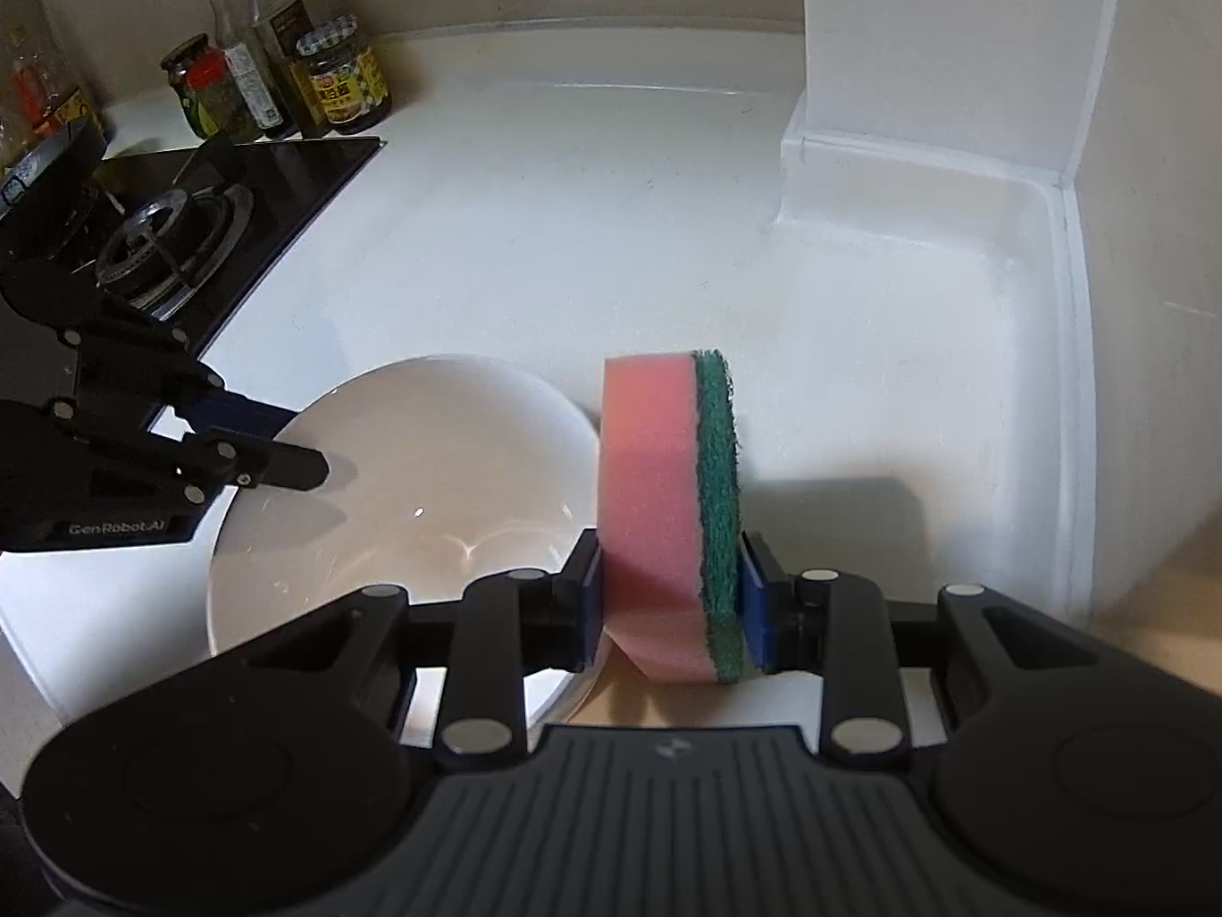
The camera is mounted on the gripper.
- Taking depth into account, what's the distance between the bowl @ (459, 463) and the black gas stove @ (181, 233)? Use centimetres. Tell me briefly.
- roughly 37.7 centimetres
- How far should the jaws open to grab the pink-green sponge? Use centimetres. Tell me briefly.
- Roughly 2.9 centimetres.
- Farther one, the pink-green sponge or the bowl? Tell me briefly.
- The bowl is deeper.
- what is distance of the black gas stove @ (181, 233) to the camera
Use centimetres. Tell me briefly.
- Around 42.5 centimetres.
